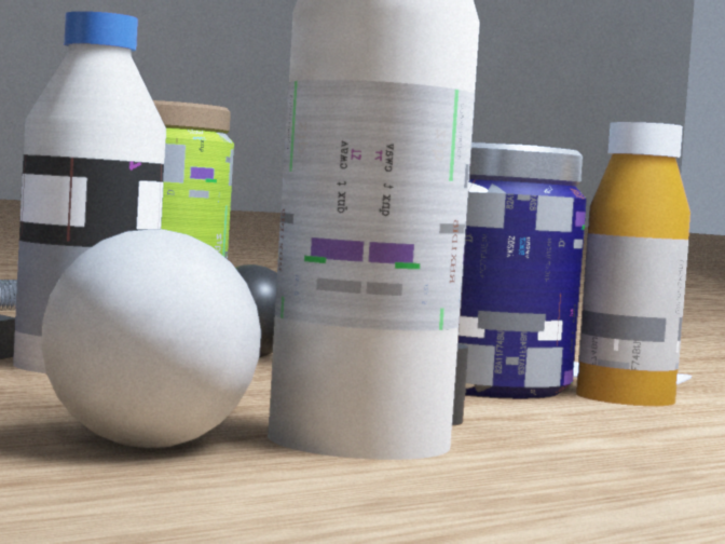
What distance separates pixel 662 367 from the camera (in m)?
0.572

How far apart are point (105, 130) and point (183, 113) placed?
0.699 ft

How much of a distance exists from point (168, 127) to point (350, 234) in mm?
363

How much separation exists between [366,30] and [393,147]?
0.036 m

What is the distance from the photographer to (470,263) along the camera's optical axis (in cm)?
55.7

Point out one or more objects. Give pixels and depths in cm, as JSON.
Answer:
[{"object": "bottle", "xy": [635, 271], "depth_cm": 56.7}, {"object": "jar", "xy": [521, 270], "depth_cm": 55.6}]

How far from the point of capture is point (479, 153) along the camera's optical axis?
557mm

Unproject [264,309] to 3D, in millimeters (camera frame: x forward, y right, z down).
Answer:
(622, -45, 17)

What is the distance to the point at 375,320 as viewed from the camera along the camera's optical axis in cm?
41.5

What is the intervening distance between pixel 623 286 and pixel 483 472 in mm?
183

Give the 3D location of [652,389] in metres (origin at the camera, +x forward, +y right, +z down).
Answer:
(0.571, 0.121, 0.049)

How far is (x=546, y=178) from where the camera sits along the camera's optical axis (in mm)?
560

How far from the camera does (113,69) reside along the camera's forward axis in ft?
1.824

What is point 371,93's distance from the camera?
41.1cm

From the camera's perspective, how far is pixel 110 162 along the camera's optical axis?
546 mm
